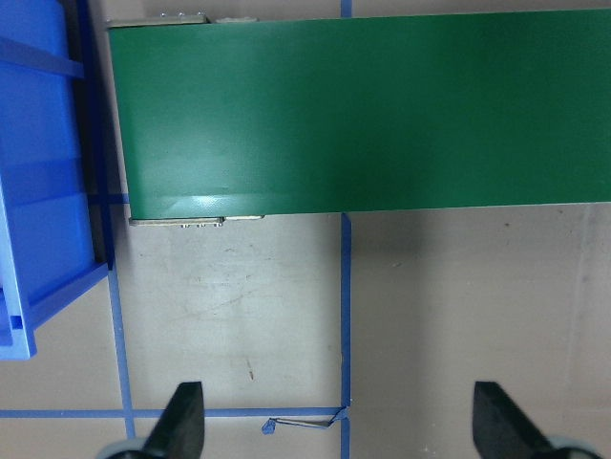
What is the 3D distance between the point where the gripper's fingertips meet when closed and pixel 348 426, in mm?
366

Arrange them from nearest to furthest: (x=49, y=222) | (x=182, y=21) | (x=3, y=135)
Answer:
(x=3, y=135) < (x=182, y=21) < (x=49, y=222)

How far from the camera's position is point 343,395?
48.1 centimetres

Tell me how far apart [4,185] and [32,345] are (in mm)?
115

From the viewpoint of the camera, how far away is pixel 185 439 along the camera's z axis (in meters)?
0.124

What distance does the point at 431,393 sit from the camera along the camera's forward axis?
0.481 m

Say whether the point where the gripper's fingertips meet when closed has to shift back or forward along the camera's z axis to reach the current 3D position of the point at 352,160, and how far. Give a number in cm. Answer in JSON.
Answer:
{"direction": "forward", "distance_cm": 19.9}

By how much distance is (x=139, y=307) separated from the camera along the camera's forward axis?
0.459 metres

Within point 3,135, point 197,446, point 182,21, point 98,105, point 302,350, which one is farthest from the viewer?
point 302,350

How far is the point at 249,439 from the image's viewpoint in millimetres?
493

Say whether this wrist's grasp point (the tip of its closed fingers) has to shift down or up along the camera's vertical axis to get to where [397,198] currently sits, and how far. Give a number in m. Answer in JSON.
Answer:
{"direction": "up", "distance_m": 0.085}

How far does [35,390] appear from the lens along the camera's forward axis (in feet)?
1.580

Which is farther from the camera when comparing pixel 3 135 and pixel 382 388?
pixel 382 388

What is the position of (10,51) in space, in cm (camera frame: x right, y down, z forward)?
(-20.6, -12.5, 30.5)

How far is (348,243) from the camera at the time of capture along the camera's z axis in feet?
1.458

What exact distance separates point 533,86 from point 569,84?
2.9 cm

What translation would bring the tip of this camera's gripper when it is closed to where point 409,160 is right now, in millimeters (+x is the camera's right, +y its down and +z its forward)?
(70, -115, 199)

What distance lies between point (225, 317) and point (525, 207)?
1.056 ft

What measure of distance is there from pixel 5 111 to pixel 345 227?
293 mm

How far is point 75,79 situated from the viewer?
407 millimetres

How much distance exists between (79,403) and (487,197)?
46.9 centimetres

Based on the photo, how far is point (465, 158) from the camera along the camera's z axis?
0.359 m

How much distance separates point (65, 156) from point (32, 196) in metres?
0.064

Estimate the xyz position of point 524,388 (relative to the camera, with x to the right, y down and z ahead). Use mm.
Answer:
(235, 171, 480)

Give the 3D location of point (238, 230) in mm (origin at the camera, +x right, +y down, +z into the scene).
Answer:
(-70, 0, 442)

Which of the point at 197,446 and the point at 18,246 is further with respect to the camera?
the point at 18,246
